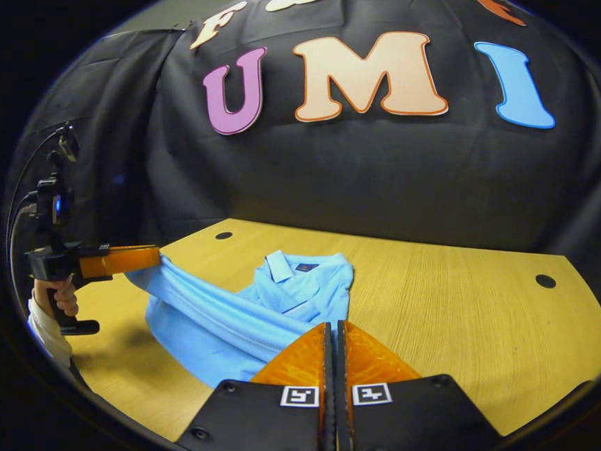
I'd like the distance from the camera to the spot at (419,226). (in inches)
19

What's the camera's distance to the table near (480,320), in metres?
0.22

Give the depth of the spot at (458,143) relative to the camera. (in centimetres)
35

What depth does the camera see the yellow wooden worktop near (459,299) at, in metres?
0.28

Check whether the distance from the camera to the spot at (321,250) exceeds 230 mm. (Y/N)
Y

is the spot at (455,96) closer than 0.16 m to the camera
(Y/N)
N

